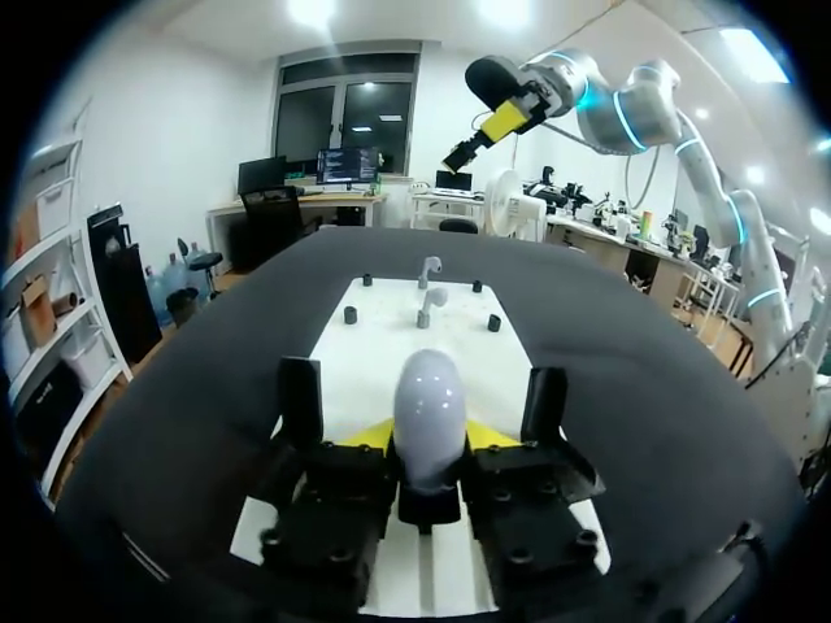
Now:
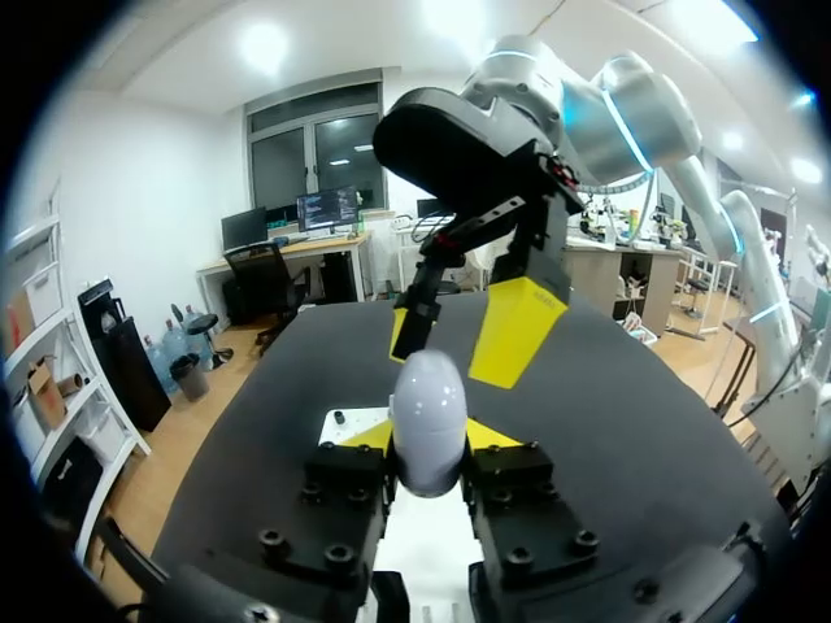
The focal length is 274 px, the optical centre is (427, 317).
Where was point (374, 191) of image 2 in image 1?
[395, 157]
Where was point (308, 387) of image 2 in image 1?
[330, 269]
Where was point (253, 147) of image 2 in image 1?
[282, 99]
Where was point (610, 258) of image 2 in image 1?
[619, 252]
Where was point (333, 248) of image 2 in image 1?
[348, 202]
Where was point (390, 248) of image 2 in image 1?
[403, 213]
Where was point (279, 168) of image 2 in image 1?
[304, 124]
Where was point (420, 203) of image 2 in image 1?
[439, 174]
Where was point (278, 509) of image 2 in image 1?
[281, 352]
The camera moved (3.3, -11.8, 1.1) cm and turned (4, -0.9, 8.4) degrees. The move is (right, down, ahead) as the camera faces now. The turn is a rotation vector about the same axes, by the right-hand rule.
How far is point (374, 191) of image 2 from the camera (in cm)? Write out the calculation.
Same point in image 1: (395, 157)
Lens distortion: too large to triangulate
Depth by eye ≈ 259.6 cm
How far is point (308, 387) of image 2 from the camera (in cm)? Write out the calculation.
Same point in image 1: (330, 269)
Lens distortion: too large to triangulate
Depth by eye ≈ 34.6 cm
